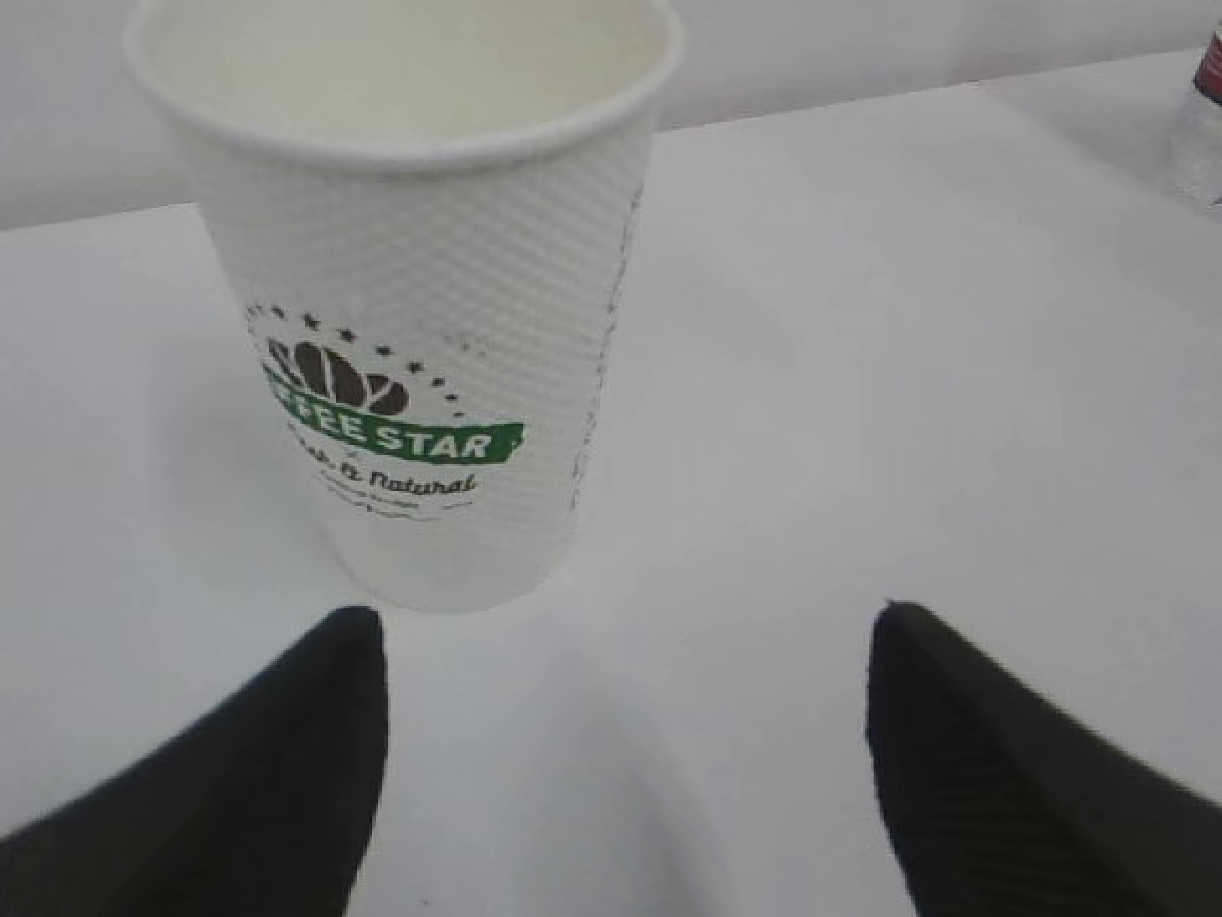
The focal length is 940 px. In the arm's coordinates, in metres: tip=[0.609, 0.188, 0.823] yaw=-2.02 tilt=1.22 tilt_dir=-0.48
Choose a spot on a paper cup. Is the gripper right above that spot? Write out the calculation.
Paper cup: pixel (422, 325)
Going straight down, the gripper lands at: (595, 898)
Offset right in the picture ~ -0.032 m
Offset up in the picture ~ 0.046 m
Picture right, in the arm's axes = (cos(yaw), sin(yaw)) = (cos(-2.02), sin(-2.02)) = (-0.434, -0.901)
Picture up, in the arm's axes = (-sin(yaw), cos(yaw)) = (0.901, -0.434)
Move = offset right * picture right + offset up * picture up = -0.032 * (-0.434, -0.901) + 0.046 * (0.901, -0.434) = (0.055, 0.009) m
New position = tip + move = (0.609, 0.188) + (0.055, 0.009) = (0.664, 0.197) m
Length of the move = sqrt(0.055**2 + 0.009**2) = 0.056 m
Lined up (within 0.02 m)? 0.056 >= 0.02, so no
